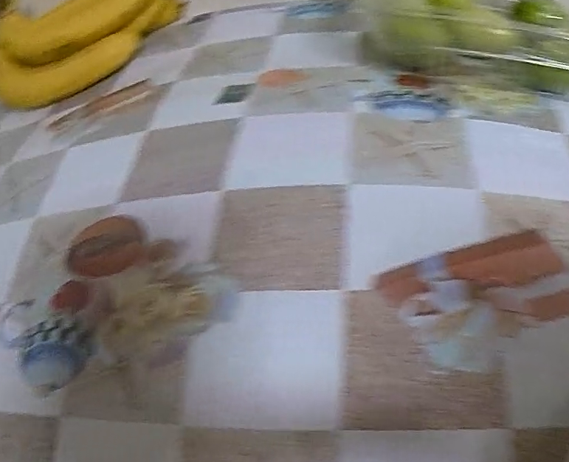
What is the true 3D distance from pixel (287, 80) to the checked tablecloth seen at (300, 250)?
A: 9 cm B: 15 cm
B: 15 cm
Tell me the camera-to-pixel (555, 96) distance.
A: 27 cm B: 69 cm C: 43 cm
A: 27 cm
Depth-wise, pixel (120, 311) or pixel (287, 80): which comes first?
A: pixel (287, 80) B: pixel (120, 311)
B: pixel (120, 311)
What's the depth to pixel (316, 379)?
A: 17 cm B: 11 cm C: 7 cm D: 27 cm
A: 17 cm
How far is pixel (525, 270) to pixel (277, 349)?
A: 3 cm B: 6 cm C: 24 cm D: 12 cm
D: 12 cm
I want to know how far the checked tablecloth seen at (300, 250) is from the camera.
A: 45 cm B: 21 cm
B: 21 cm
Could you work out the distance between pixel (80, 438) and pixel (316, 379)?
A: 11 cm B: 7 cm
A: 11 cm
